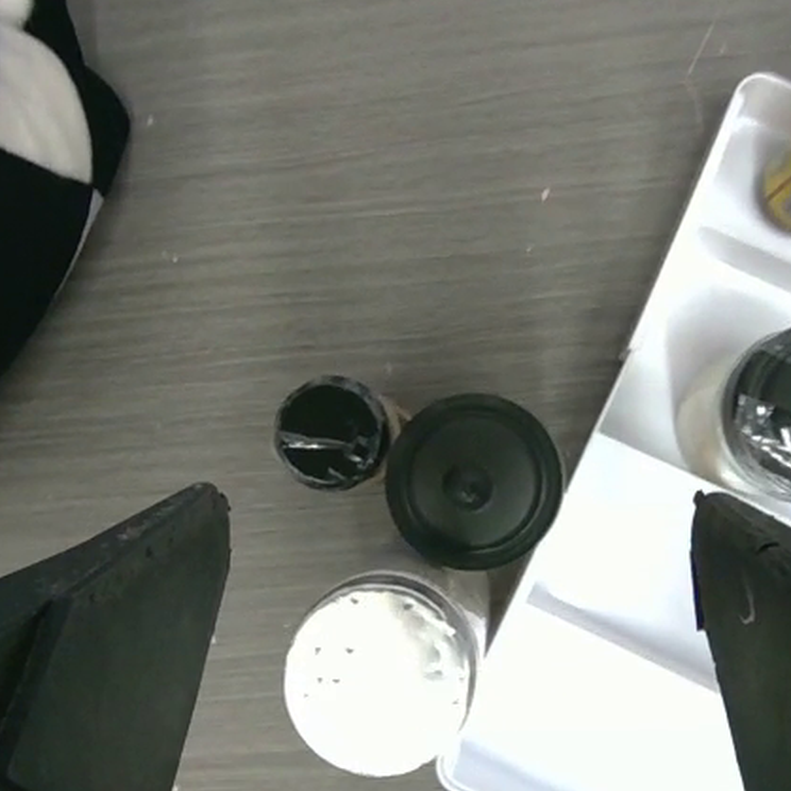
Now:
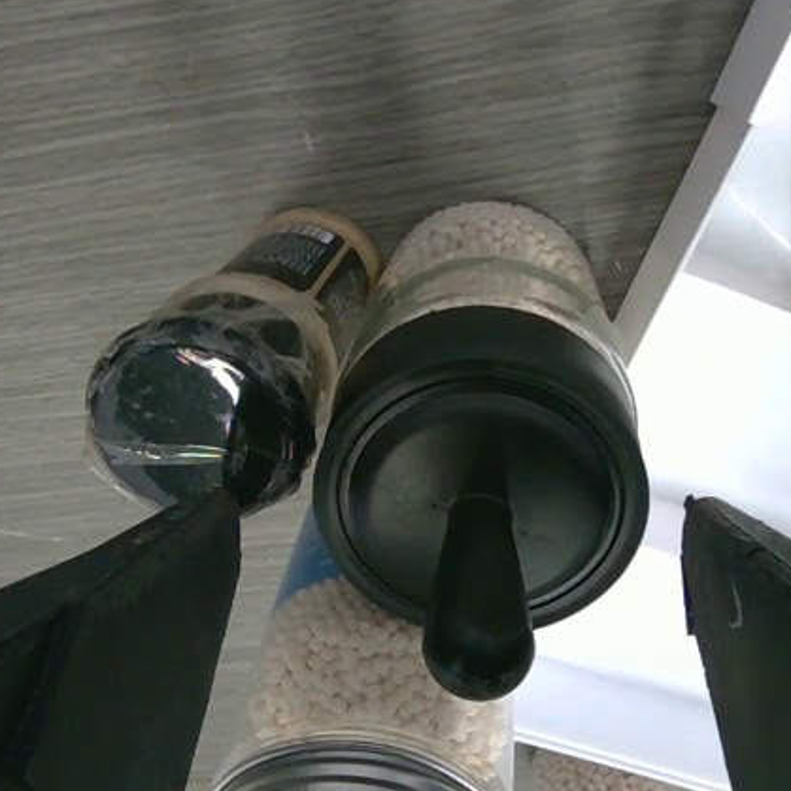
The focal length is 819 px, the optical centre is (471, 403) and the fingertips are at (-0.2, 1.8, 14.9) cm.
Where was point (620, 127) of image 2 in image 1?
[567, 371]
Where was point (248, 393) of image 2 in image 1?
[362, 411]
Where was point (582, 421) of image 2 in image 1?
[532, 440]
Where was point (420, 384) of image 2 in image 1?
[447, 412]
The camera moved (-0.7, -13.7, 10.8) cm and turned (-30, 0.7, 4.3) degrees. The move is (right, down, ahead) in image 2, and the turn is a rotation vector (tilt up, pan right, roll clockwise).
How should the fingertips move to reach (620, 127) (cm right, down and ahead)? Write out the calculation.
Match in image 1: (567, 371)
Lens distortion: small
Without the rotation = (567, 371) rotated by (30, -0.7, -4.3) degrees = (552, -122)
Shift in y = -122 - 127 = -249 px
Pixels from centre = -122 - 403 = -525 px
Depth = (focal length * move down - pixels from centre * move ahead) / shift = (819 * (-13.7) - (-525) * 10.8) / (-249) = (-11220.3 - (-5670)) / (-249) = -5550.3 / (-249) = 22.3 cm
Right of the camera = (x - centre x) * depth / focal length = (620 - 471) * 22.3 / 819 = 4.1 cm
Down from the camera = (y - centre y) * depth / focal length = (127 - 403) * 22.3 / 819 = -7.5 cm
From the fingertips = (right, down, depth) - fingertips = (4.1, -7.5, 22.3) - (-0.2, 1.8, 14.9) = (4.3, -9.3, 7.4) cm
Would the fingertips close on that exact spot? no
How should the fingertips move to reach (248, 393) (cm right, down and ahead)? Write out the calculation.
Match in image 1: (362, 411)
Lens distortion: small
Without the rotation = (362, 411) rotated by (30, -0.7, -4.3) degrees = (318, -49)
Shift in y = -49 - 393 = -442 px
Pixels from centre = -49 - 403 = -452 px
Depth = (focal length * move down - pixels from centre * move ahead) / shift = (819 * (-13.7) - (-452) * 10.8) / (-442) = (-11220.3 - (-4881.6)) / (-442) = -6338.7 / (-442) = 14.3 cm
Right of the camera = (x - centre x) * depth / focal length = (248 - 471) * 14.3 / 819 = -3.9 cm
Down from the camera = (y - centre y) * depth / focal length = (393 - 403) * 14.3 / 819 = -0.2 cm
From the fingertips = (right, down, depth) - fingertips = (-3.9, -0.2, 14.3) - (-0.2, 1.8, 14.9) = (-3.7, -2.0, -0.6) cm
Would the fingertips close on that exact spot? maybe
